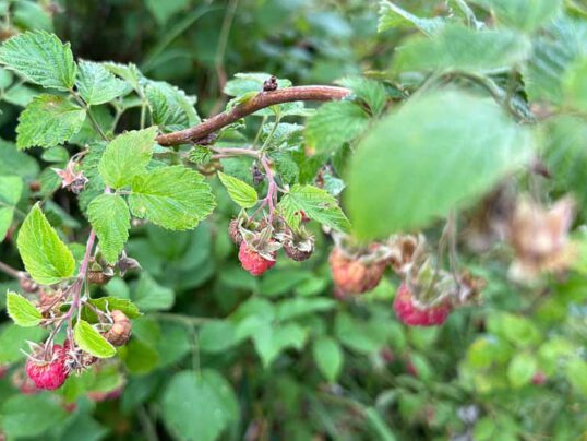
<question>How wide should I open the fingers to get around the brown stem @ column 253, row 107? Report lengths in centimeters. Return JSON.</question>
<answer>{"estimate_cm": 0.4}</answer>
